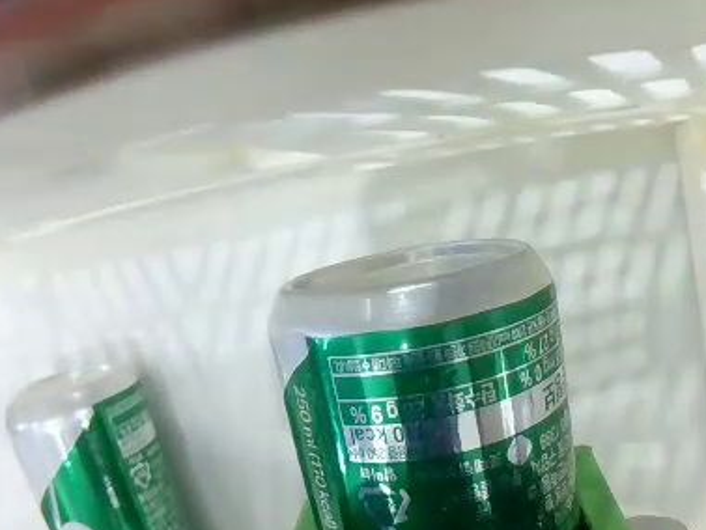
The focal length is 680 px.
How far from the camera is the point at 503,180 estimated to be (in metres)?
0.191

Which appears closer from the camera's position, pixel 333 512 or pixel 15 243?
pixel 333 512

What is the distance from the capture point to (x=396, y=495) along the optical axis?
0.329 feet

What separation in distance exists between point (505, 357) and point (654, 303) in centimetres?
11.2

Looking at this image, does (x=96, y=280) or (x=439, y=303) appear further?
(x=96, y=280)

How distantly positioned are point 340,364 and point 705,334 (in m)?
0.140

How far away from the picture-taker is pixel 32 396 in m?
0.192

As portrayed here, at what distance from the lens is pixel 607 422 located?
196 mm

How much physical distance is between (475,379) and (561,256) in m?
0.104

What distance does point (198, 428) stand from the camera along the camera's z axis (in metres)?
0.219

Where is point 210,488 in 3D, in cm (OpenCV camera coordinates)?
(-5.0, 7.6, 22.0)

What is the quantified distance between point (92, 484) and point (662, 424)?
0.176 metres

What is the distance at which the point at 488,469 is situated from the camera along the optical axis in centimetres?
9.9

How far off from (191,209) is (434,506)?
0.138 m

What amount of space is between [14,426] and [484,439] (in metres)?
0.154

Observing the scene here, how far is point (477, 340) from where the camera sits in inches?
3.84

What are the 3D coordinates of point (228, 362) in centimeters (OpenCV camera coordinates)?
(-4.1, 3.1, 21.6)

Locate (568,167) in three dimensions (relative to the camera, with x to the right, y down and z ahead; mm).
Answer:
(62, -29, 187)

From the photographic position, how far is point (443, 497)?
9.9 cm

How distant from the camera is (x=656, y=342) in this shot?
190mm

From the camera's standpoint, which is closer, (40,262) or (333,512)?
(333,512)
